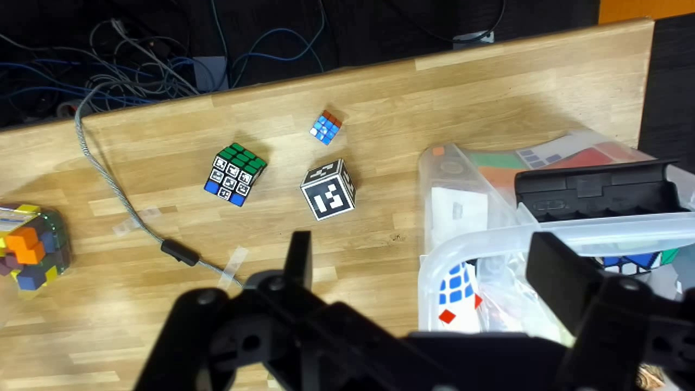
Does a 30 millimetres opening suffice to grasp the patterned cube seen at 235,174 across its width? -> No
Estimate how far from the lens the marker cube seen at 328,190 is. -> About 517 millimetres from the camera.
Give the depth of the mini cube seen at 326,127 relative to the camera. -> The camera is 517 millimetres from the mini cube seen at 326,127.
